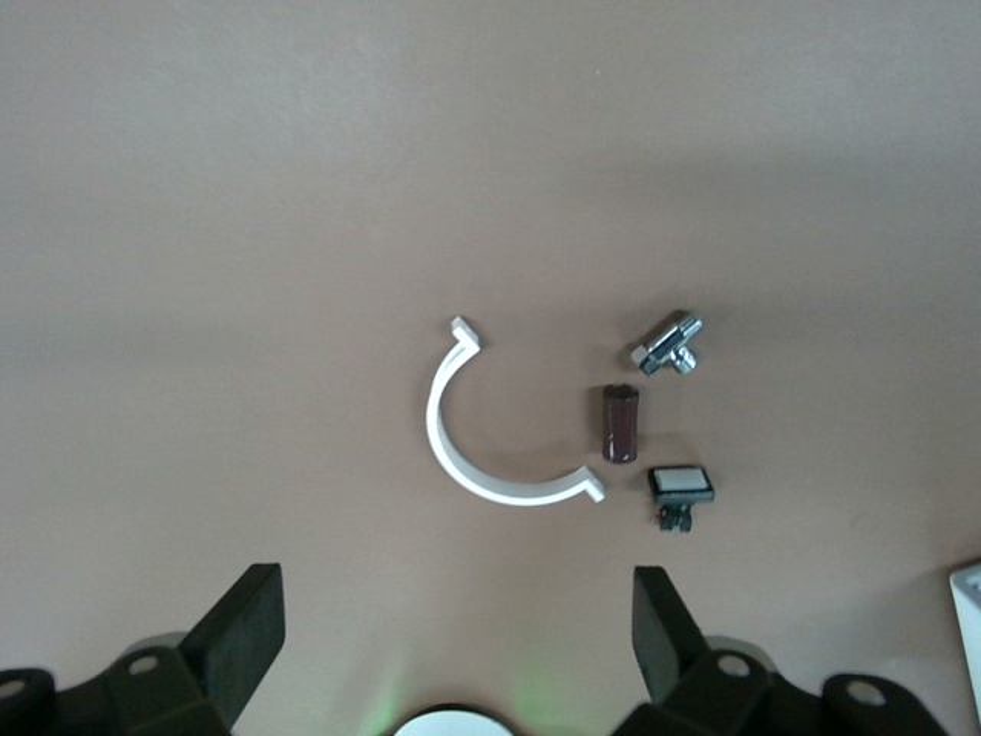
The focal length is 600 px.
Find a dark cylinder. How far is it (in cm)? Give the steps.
Location: (621, 399)
Opposite edges: (620, 385), (620, 462)
Size in the image = 462 - 385 = 77 px
Actual size ≈ 6.4 cm
Depth = focal length * actual size / size in the image = 600 * 6.4 / 77 = 49.9 cm
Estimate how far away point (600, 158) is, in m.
0.43
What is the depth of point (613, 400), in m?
0.48
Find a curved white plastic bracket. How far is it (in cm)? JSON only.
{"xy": [580, 482], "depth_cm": 51.1}
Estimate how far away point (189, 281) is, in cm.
46.8
